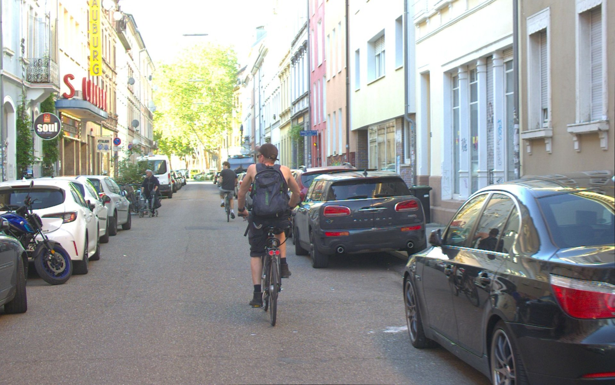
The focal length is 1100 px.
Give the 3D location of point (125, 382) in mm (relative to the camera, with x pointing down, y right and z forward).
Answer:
(1407, -1320, 8036)

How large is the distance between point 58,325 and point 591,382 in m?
6.77

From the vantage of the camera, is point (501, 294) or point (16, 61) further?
point (16, 61)

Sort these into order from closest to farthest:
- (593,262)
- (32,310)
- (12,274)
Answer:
1. (593,262)
2. (12,274)
3. (32,310)

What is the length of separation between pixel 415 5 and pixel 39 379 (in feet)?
74.2

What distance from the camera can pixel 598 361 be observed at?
223 inches

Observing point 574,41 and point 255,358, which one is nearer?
point 255,358

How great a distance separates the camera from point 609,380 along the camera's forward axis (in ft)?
18.2

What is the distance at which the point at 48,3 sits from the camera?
41691 mm

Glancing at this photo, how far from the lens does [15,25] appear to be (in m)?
35.7

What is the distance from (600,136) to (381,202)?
336cm

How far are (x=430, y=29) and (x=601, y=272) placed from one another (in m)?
23.3

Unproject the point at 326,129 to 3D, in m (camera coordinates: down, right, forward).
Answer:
(-2.76, 1.01, 51.88)

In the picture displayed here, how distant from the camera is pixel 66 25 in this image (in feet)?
152

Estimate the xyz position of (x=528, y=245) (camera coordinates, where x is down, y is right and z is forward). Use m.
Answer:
(0.34, 1.34, 6.60)

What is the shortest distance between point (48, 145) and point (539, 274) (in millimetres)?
37564

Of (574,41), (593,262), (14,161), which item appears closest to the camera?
(593,262)

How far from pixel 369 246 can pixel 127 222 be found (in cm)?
1168

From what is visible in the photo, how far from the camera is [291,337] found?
10.0m

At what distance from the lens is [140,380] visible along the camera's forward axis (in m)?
8.00

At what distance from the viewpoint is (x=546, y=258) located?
638 centimetres

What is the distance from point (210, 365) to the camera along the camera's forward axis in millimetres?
8497

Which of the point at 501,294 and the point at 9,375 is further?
the point at 9,375
